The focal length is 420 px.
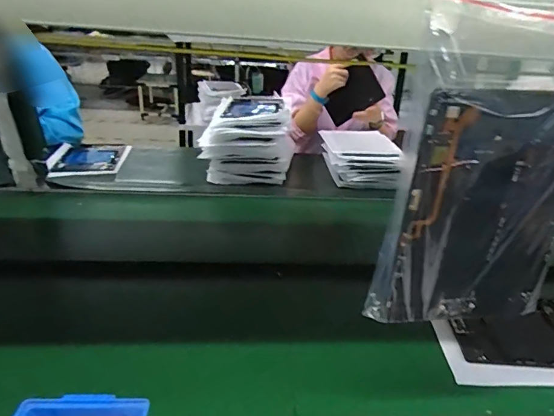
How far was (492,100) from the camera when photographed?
0.996 feet

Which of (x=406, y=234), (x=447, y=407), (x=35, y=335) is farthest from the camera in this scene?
(x=35, y=335)

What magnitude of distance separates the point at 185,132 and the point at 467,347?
1.865 meters

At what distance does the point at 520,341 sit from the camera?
0.613 m

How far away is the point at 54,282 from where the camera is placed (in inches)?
29.36

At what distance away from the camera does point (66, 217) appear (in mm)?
938

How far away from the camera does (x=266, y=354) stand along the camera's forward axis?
1.862ft

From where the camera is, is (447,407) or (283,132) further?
(283,132)

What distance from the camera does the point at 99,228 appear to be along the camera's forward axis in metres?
0.950

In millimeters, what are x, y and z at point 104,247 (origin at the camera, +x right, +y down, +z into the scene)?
(-384, 88, 981)

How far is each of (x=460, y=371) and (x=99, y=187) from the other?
88.3cm

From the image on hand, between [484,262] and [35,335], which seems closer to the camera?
[484,262]

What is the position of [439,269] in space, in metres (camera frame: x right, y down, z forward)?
(0.154, 0.059, 0.390)

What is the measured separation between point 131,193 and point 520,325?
864 mm

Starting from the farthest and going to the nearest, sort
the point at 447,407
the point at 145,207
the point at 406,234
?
the point at 145,207 → the point at 447,407 → the point at 406,234

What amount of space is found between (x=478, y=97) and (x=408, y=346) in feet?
1.395

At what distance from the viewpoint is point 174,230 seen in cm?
98.2

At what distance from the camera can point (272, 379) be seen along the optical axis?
1.755 ft

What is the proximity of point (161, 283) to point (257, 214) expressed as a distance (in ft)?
1.000

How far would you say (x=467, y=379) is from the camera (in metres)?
0.557

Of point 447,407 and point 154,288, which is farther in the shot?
point 154,288

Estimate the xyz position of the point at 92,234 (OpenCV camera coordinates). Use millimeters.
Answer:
(-400, 57, 959)

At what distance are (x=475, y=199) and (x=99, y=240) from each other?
83.7 centimetres
